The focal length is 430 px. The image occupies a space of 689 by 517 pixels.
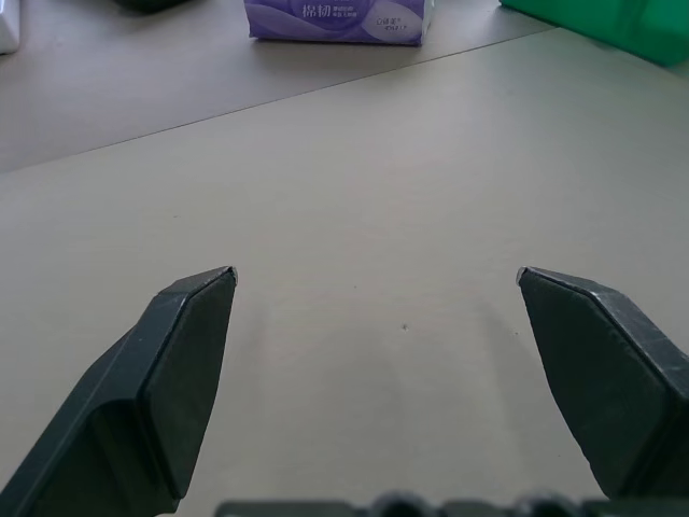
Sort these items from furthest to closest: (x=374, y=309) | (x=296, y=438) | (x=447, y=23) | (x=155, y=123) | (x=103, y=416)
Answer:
(x=447, y=23)
(x=155, y=123)
(x=374, y=309)
(x=296, y=438)
(x=103, y=416)

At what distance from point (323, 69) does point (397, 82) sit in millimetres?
47

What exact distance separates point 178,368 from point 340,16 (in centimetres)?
25.1

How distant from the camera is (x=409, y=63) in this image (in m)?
0.255

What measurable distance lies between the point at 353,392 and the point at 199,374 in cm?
5.6

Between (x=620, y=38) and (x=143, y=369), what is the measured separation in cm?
31.3

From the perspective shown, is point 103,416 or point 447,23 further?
point 447,23

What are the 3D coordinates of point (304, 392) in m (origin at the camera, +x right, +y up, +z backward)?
(-0.012, -0.038, -0.123)

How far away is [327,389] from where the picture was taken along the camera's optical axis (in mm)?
124

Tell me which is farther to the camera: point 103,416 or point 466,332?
point 466,332

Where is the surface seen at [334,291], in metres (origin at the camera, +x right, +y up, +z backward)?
(-0.003, -0.011, -0.146)

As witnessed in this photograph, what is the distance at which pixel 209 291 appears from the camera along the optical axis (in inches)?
3.39

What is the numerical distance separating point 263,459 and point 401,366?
47mm

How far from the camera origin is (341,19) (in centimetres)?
25.7

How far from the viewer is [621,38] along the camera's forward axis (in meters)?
0.253

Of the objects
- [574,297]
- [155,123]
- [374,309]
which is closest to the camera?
[574,297]

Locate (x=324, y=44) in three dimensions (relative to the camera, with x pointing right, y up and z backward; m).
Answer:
(-0.013, 0.141, -0.277)

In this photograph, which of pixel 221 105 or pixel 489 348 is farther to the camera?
pixel 221 105

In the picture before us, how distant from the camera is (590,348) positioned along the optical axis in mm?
75

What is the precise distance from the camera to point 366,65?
0.836 feet

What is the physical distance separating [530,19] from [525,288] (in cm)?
27.1

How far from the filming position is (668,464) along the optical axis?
61 millimetres

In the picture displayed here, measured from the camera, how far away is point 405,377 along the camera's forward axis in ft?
0.410
